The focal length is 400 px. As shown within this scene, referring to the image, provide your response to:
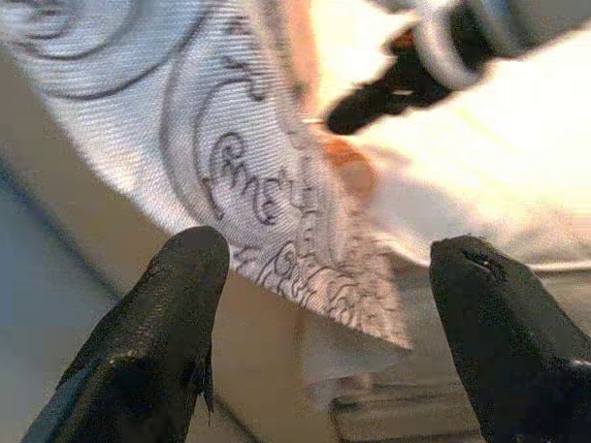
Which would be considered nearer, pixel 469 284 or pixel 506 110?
pixel 469 284

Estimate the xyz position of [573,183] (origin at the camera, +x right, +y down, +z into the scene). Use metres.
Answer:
(0.276, -0.038, 0.395)

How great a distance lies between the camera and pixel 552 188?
1.287 feet

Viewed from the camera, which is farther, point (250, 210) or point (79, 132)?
point (250, 210)

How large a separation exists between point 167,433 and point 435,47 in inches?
8.62

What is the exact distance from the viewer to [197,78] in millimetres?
148

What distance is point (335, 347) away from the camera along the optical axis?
0.317 m

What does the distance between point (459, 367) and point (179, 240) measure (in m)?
0.067

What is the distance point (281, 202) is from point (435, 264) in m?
0.105

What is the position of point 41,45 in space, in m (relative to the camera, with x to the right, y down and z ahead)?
(-0.075, -0.052, 0.117)

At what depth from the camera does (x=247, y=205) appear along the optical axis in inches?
6.87

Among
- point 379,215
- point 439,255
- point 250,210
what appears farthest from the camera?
point 379,215

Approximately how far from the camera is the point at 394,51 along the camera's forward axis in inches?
9.29

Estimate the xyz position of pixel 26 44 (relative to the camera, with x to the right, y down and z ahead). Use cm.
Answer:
(-7.8, -5.2, 11.5)

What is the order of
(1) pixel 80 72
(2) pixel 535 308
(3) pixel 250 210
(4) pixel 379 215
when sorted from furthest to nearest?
(4) pixel 379 215, (3) pixel 250 210, (1) pixel 80 72, (2) pixel 535 308

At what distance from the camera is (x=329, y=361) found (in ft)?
1.051

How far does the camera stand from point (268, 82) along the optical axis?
6.63 inches

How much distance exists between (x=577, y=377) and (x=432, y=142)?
0.404 meters

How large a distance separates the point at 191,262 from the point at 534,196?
0.402 meters

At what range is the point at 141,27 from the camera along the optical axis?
0.133 metres

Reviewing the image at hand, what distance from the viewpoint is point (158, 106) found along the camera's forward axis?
141 mm

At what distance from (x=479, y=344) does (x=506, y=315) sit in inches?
0.44

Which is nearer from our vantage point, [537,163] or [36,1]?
[36,1]
